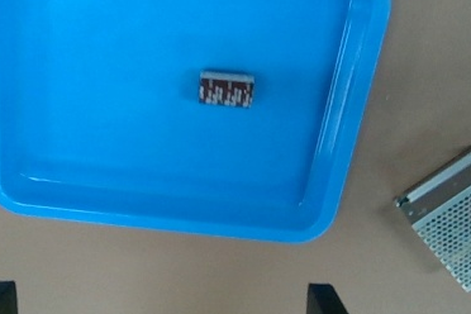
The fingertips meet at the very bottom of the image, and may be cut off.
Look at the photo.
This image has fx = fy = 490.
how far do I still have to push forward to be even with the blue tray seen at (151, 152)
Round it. 31 centimeters.
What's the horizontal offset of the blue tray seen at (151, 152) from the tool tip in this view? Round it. 3 centimeters left.
